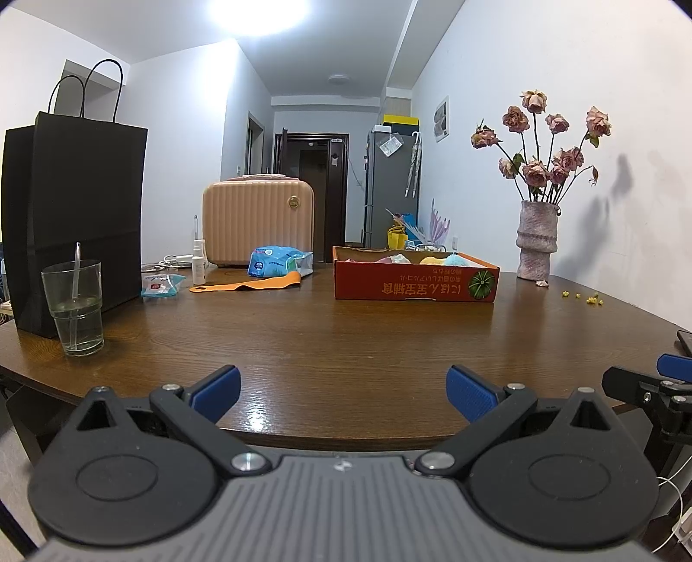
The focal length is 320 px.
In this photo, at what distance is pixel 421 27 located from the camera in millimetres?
2028

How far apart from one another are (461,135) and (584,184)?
1399 millimetres

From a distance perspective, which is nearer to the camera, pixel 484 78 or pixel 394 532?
pixel 394 532

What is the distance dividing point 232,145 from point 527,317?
3311mm

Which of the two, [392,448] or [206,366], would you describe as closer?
[392,448]

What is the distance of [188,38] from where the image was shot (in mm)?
2245

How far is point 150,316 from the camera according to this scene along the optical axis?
44.4 centimetres

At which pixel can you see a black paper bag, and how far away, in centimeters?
(74, 216), 33.5 centimeters

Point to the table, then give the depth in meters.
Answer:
(346, 337), 0.416 meters

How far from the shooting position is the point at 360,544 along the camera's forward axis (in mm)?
38

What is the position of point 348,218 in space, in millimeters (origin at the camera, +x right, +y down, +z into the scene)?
(69, -1112, 5042)

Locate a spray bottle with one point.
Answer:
[199, 260]

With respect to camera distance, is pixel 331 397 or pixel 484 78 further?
pixel 484 78

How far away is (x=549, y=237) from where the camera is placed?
81.4 cm

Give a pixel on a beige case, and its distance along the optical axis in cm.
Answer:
[258,221], 82.0 cm

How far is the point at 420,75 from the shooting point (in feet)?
9.945

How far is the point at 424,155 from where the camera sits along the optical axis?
10.032 feet

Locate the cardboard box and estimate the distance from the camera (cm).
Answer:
[415,288], 58.8 cm

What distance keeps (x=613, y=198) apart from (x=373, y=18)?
2700mm

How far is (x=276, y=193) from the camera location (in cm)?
80.7

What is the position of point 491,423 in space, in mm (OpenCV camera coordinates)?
(38, 35, 71)

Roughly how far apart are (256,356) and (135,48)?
3802 mm

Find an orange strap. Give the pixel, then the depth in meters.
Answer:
(247,284), 0.644 meters
